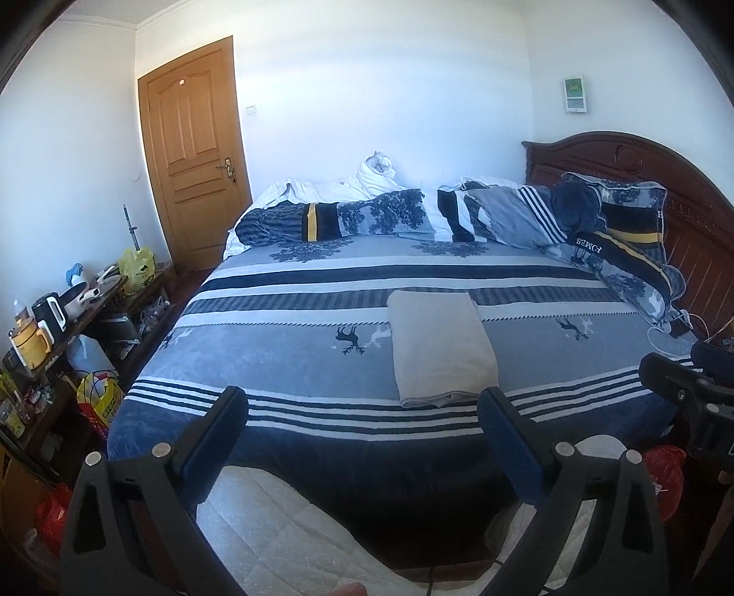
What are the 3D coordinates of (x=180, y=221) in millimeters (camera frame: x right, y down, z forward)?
(-1619, -767, 2034)

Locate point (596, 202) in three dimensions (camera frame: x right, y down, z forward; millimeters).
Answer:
(903, -411, 764)

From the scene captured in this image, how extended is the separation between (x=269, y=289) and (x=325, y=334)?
342 mm

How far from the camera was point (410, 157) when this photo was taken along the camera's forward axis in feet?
6.149

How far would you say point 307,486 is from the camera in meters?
0.395

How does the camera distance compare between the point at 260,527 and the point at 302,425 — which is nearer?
the point at 260,527

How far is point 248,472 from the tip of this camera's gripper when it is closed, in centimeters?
33.7

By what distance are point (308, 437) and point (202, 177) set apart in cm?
225.0

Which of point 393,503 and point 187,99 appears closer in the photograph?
point 393,503

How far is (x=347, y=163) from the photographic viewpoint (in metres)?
1.887

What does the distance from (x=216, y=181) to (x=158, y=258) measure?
880 mm

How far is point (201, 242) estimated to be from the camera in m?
2.160

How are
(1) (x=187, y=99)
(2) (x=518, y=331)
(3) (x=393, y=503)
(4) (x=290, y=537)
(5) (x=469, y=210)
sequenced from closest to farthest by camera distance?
(4) (x=290, y=537), (3) (x=393, y=503), (2) (x=518, y=331), (5) (x=469, y=210), (1) (x=187, y=99)

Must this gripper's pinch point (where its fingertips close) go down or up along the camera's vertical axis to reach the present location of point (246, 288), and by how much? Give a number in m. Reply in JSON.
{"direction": "up", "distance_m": 0.106}

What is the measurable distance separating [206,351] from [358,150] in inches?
69.42

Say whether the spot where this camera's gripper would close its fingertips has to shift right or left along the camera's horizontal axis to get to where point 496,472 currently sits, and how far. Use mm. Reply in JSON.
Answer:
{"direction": "right", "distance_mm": 235}

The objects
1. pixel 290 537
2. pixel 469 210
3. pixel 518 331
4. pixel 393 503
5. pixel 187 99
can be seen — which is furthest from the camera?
pixel 187 99

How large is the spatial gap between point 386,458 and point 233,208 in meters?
2.205

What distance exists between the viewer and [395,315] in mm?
659

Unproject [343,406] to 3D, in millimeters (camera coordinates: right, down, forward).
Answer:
(-39, 186, 508)

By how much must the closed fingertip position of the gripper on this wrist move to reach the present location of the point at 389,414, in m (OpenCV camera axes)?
(0.046, 0.159, 0.357)

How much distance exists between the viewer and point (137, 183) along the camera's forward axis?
157.7 centimetres

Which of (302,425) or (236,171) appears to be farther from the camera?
(236,171)

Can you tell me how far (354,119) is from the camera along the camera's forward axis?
5.612 ft

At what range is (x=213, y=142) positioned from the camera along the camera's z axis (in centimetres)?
169.3

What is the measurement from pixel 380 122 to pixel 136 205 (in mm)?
2025

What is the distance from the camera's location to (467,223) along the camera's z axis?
1.137 meters
